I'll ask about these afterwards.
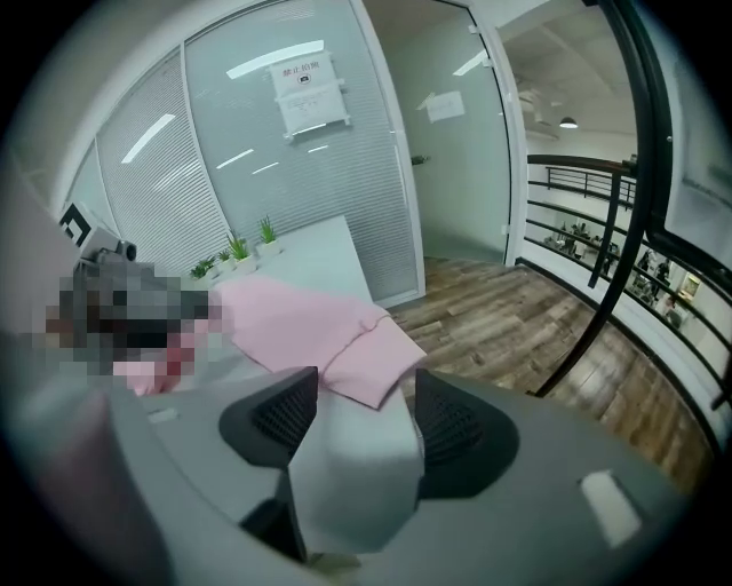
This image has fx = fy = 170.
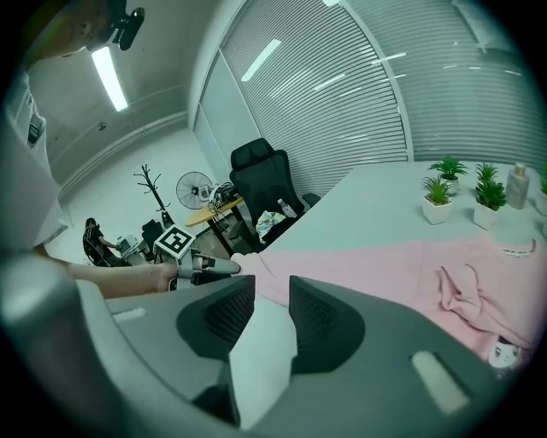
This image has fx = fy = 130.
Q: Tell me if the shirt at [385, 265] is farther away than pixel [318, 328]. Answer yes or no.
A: Yes
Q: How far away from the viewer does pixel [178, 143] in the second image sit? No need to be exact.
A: Roughly 94 inches
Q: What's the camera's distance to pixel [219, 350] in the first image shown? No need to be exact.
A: Roughly 8 inches
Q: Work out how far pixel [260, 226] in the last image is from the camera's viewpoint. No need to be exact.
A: Roughly 41 inches
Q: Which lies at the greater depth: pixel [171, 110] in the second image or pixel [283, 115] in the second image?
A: Pixel [171, 110] in the second image
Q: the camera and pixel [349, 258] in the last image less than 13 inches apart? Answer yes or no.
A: Yes
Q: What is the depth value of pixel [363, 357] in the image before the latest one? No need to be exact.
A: Roughly 5 inches
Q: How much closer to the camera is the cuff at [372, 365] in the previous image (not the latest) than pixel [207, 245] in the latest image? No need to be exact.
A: 89 inches
